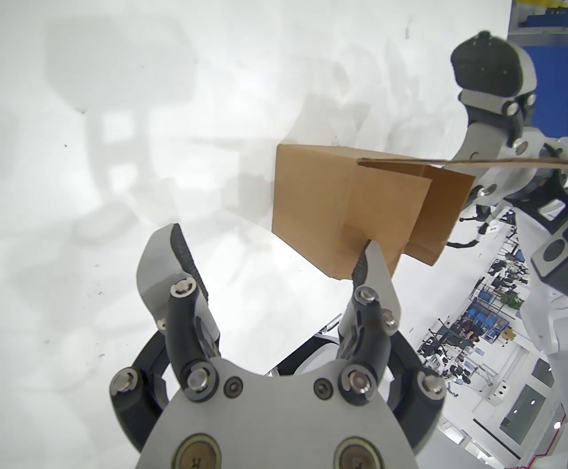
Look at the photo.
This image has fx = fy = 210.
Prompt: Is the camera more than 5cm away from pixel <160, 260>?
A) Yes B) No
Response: A) Yes

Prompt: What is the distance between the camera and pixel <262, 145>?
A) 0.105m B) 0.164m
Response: B) 0.164m

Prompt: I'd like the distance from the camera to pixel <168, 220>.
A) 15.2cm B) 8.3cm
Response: A) 15.2cm

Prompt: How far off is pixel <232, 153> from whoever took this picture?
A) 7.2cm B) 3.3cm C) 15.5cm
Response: C) 15.5cm

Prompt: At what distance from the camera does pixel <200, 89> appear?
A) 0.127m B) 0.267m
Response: A) 0.127m

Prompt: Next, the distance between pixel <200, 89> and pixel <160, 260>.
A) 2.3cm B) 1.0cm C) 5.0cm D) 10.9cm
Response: D) 10.9cm

